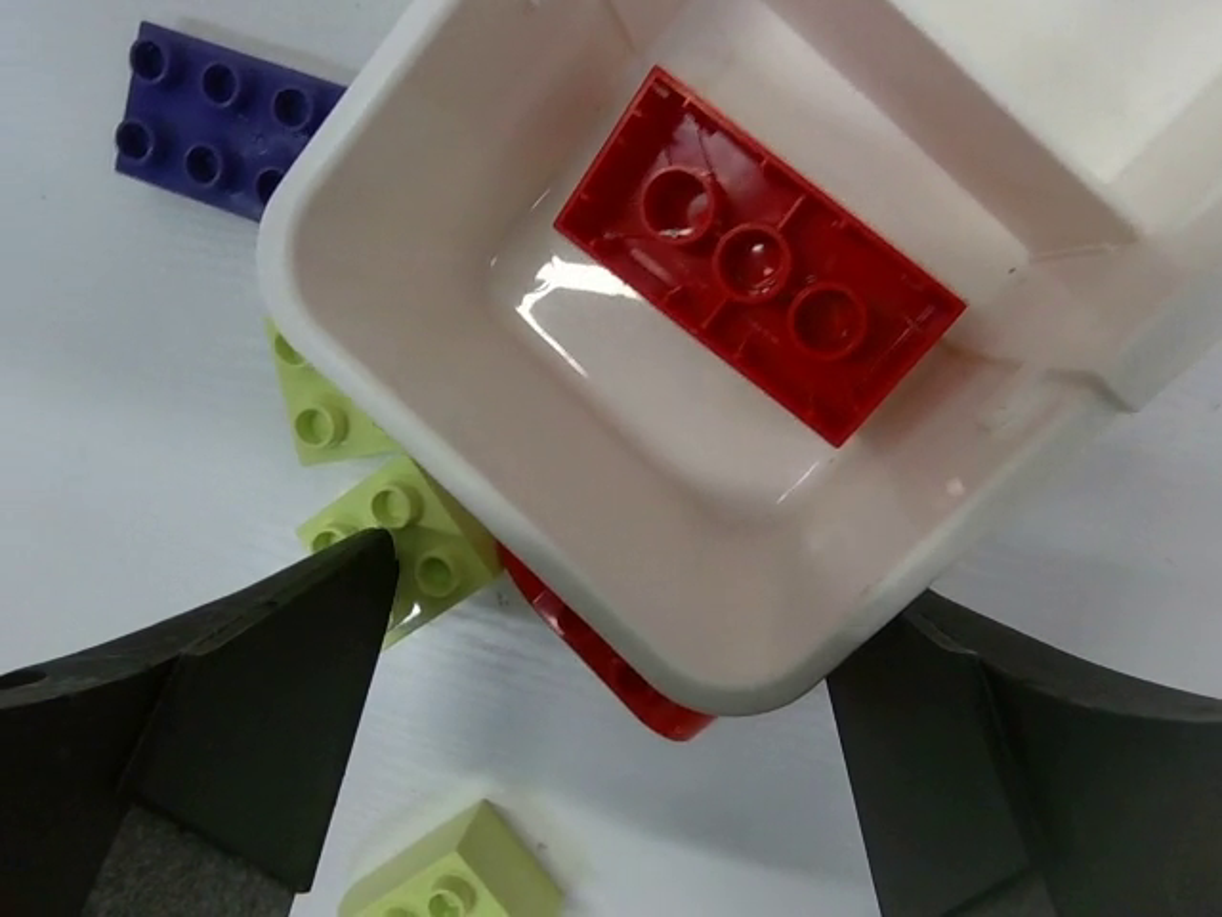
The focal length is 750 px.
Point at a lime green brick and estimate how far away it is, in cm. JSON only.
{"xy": [447, 553], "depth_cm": 14.6}
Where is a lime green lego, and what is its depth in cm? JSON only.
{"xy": [472, 868], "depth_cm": 16.3}
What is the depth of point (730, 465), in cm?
15.6
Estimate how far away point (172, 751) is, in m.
0.079
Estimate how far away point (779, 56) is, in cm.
13.9
